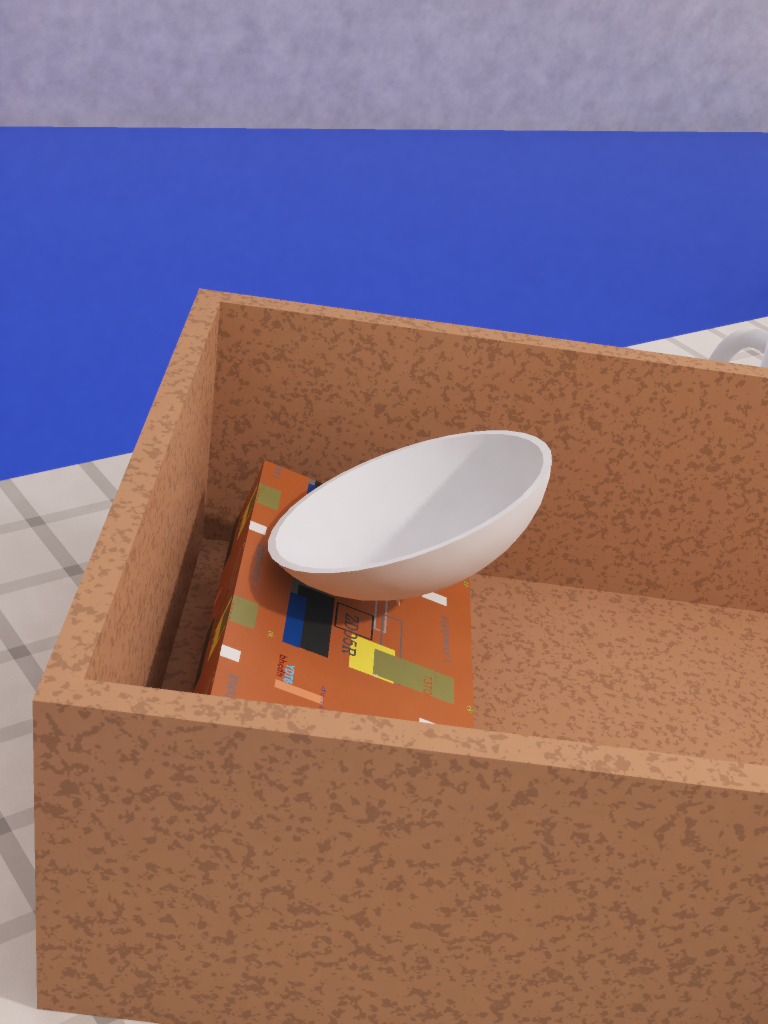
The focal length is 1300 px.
- quick q: the spot at (53, 967) farther from cam than the bowl at (415, 516)? True or false?
- false
- Need the camera-distance difference: the spot at (139, 995) minus the spot at (362, 745). Use a full sentence.
- Along the viewing axis, the spot at (139, 995) lies beyond the spot at (362, 745) by 6 centimeters.
- The spot at (497, 623) is it farther from camera than the spot at (423, 198)? True or false?
- false
- So how far away from us is the spot at (123, 959) in this picture? Use a full sentence.
- The photo places the spot at (123, 959) at a depth of 37 centimeters.
- In this picture, how far from the camera is the spot at (94, 726)? Use a full sentence.
- The camera depth at the spot at (94, 726) is 32 centimeters.
